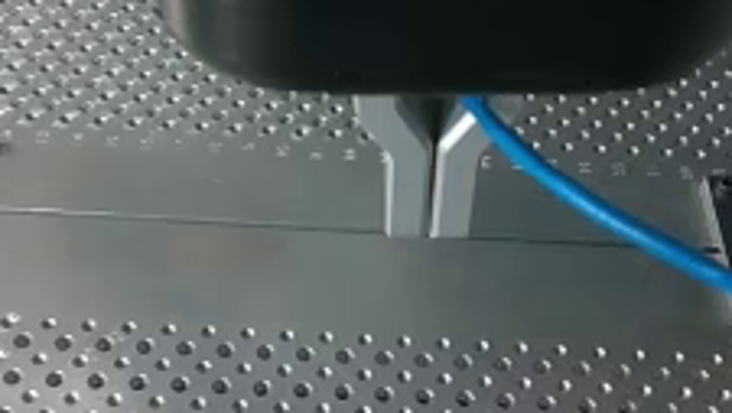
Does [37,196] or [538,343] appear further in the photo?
[37,196]

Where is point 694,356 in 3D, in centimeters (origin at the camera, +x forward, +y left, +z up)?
(51.4, -16.8, -7.7)

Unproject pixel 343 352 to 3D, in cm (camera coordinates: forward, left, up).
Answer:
(50.1, 1.2, -7.4)

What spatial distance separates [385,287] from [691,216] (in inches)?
7.29

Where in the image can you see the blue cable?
(662,248)

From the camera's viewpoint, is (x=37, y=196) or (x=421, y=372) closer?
(x=421, y=372)

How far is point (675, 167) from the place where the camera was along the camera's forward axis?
59.2 centimetres

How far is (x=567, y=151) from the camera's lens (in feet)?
1.95

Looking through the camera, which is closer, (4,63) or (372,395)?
(372,395)

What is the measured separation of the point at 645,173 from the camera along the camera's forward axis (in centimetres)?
58.7

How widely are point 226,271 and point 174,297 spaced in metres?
0.03

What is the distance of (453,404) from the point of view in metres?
0.49

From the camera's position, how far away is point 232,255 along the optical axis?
530 mm

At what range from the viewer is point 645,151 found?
0.60 m

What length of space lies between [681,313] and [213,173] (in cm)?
26.8

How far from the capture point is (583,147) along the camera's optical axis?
1.959 ft

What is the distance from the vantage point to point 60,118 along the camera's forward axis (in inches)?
22.87

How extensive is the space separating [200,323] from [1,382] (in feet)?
0.32
